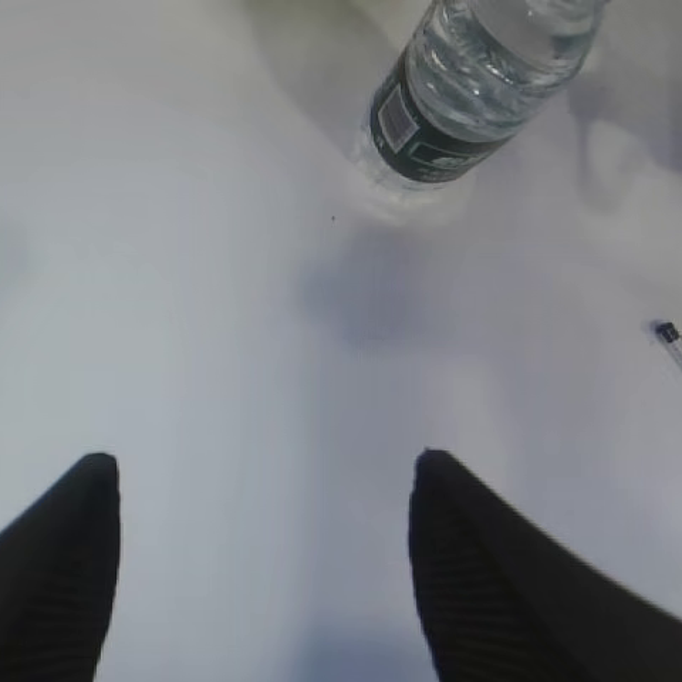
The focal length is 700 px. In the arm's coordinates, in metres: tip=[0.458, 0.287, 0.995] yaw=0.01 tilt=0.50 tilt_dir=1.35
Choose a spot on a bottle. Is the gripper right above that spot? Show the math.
Bottle: at (483, 63)
Spot straight below the gripper: (199, 438)
Error right in the picture ≈ 0.092 m
Error up in the picture ≈ 0.139 m
Picture right, in the arm's axes = (cos(yaw), sin(yaw)) = (cos(0.01), sin(0.01)) = (1.000, 0.010)
Picture up, in the arm's axes = (-sin(yaw), cos(yaw)) = (-0.010, 1.000)
Move = error right * picture right + error up * picture up = 0.092 * (1.000, 0.010) + 0.139 * (-0.010, 1.000) = (0.091, 0.140) m
Goal = tip + move = (0.458, 0.287) + (0.091, 0.140) = (0.549, 0.427) m
Length of the move = sqrt(0.091^2 + 0.140^2) = 0.167 m
Lined up (within 0.02 m)? 0.167 >= 0.02, so no
